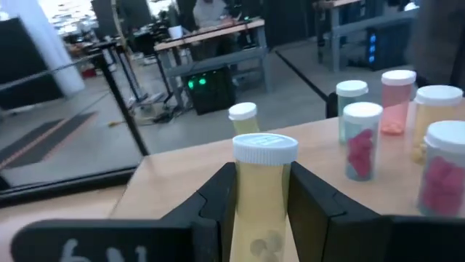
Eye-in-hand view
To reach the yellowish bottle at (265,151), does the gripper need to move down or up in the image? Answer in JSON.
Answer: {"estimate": "up"}
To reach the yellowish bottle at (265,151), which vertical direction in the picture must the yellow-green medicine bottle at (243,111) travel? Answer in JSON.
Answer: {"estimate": "down"}
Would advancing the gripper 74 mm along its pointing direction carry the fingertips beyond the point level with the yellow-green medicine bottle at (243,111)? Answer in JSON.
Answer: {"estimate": false}
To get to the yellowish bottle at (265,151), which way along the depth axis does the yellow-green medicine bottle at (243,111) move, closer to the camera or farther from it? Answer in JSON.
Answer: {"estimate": "closer"}
